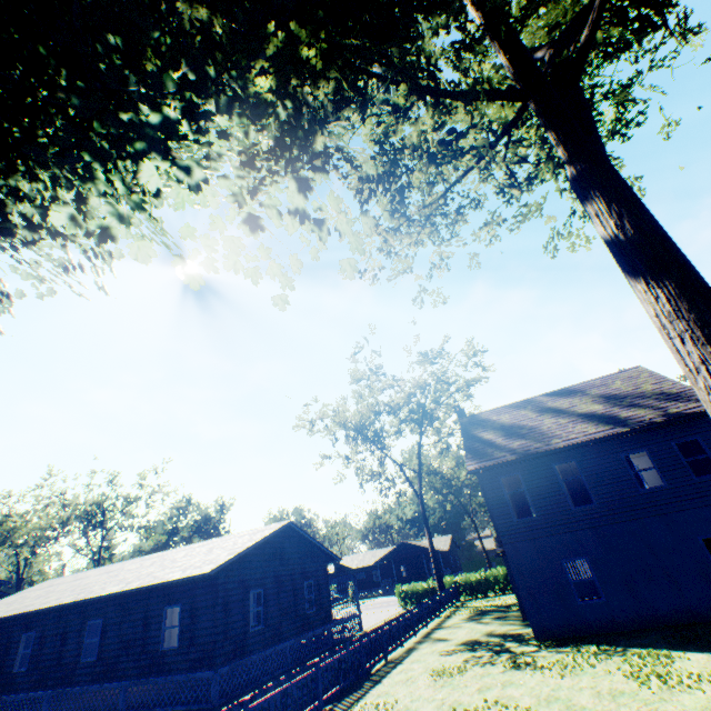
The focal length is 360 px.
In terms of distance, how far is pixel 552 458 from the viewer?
16.9 metres

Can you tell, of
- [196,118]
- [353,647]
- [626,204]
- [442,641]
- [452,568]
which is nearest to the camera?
[626,204]

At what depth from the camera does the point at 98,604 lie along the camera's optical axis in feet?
58.5

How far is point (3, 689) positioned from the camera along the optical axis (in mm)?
17984

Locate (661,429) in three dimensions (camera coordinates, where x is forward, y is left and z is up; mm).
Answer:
(15688, -13506, -3260)

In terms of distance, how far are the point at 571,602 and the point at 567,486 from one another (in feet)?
15.1

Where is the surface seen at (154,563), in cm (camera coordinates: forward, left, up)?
(2011, 1134, -1178)

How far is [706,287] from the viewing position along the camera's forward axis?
3.02 m

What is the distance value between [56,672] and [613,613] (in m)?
25.3

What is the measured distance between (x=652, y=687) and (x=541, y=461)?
9093 mm

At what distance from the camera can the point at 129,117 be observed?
7.01 meters

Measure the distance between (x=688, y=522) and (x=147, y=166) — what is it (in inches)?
846

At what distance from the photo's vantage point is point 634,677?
30.2 ft

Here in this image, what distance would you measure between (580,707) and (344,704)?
6956 millimetres

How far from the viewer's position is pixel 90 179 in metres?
6.70

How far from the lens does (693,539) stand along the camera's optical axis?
1383cm

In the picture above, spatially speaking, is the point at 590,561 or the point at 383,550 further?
the point at 383,550

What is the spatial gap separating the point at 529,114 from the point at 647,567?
1684 cm

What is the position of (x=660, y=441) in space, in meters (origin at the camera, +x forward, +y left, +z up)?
(15.52, -13.32, -3.76)

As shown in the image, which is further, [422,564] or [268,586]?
[422,564]

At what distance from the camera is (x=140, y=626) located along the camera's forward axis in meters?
16.4

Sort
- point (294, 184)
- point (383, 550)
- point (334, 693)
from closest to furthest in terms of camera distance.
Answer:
point (294, 184) < point (334, 693) < point (383, 550)

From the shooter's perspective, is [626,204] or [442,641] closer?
[626,204]
